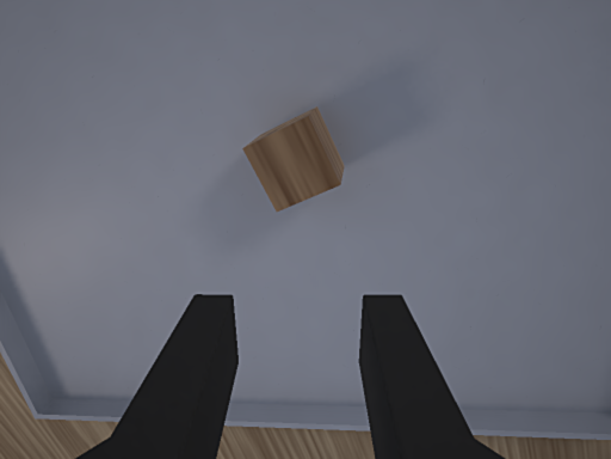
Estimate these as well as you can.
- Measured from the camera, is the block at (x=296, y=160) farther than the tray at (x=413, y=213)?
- no
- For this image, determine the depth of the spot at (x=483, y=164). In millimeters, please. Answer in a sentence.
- The distance from the camera to the spot at (x=483, y=164) is 147 millimeters.
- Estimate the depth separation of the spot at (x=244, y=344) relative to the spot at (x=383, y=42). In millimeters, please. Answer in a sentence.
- The additional distance from the camera to the spot at (x=244, y=344), beyond the spot at (x=383, y=42), is 62 millimeters.
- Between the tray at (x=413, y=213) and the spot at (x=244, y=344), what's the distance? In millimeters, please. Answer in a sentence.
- The 3D distance between the tray at (x=413, y=213) and the spot at (x=244, y=344) comes to 104 millimeters.
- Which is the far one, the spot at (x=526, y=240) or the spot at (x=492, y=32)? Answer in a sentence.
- Checking the spot at (x=526, y=240) against the spot at (x=492, y=32), the farther from the camera turns out to be the spot at (x=526, y=240).
